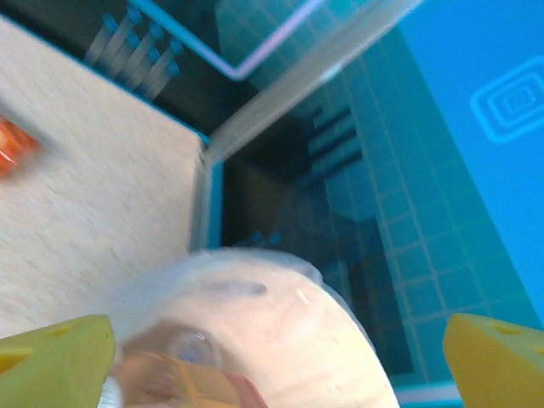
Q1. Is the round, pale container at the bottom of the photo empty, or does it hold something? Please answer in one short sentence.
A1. The container holds some items.

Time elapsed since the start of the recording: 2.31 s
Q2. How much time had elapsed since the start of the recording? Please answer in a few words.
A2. 2.31 seconds

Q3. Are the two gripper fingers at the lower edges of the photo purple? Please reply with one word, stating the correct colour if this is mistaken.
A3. Yellow

Q4. Tell me the distance from the camera to the spot at column 103, row 323. Reply in plain English.
A4. Approximately 8.8 centimeters.

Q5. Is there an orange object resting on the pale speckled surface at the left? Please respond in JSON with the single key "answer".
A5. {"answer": "yes"}

Q6. Is the spot at column 207, row 348 or is the spot at column 88, row 196 the farther one from the camera? Reply in plain English.
A6. I'd go with the spot at column 88, row 196.

Q7. Looking at this photo, what's the depth of the spot at column 101, row 113? Reply in plain English.
A7. 53.4 centimeters, roughly.

Q8. Which is the more faraway one, the spot at column 202, row 215 or the bin at pixel column 288, row 314? Reply in plain English.
A8. The spot at column 202, row 215 is further away.

